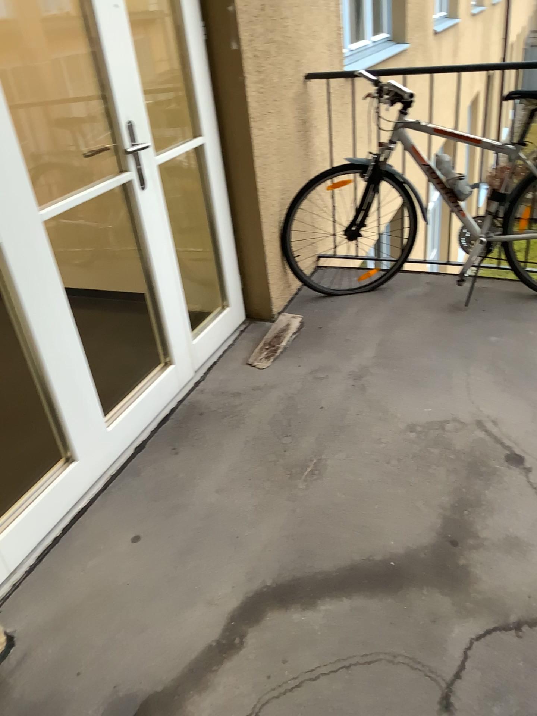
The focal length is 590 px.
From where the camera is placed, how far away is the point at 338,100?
3123 mm

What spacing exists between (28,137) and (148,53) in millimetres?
1006

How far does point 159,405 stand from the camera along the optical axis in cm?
233

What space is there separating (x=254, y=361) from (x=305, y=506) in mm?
922

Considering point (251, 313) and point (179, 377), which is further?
point (251, 313)

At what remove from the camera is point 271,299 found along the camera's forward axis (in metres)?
2.97

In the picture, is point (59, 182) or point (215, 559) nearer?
point (215, 559)

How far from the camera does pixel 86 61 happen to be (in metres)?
2.83

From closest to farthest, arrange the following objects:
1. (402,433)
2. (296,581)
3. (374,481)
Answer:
(296,581) → (374,481) → (402,433)

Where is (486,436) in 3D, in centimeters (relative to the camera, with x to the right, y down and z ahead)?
(76, 30, 206)

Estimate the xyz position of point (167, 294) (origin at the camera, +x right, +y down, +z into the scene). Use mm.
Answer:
(-385, -219, 2299)

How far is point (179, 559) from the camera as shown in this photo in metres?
1.74

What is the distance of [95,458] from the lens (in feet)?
6.57

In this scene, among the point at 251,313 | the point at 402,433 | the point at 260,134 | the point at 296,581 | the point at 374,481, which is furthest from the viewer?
the point at 251,313

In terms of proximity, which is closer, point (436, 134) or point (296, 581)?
point (296, 581)

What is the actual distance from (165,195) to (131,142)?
939 mm

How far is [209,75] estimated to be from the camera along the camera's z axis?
2.51 m

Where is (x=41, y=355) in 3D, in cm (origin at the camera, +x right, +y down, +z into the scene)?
(-68, 2, 180)

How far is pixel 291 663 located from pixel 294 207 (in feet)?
6.71

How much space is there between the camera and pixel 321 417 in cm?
227

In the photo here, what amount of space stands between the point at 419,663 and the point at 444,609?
0.16 m

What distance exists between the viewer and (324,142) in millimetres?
3174

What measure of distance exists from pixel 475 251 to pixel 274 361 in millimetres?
1127
